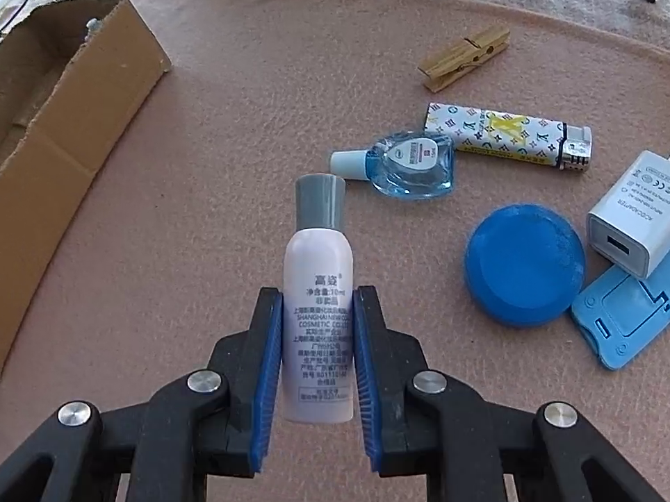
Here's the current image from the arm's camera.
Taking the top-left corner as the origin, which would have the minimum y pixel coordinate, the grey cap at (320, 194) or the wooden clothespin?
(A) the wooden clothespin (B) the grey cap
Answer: A
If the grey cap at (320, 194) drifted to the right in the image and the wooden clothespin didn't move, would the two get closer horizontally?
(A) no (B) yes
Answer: B
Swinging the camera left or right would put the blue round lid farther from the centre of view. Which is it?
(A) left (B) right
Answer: A
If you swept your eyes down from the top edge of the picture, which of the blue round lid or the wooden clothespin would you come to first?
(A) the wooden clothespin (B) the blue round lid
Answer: A
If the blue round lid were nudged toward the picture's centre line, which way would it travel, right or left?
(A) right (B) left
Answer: B
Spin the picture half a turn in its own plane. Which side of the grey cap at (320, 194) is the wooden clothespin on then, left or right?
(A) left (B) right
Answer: A
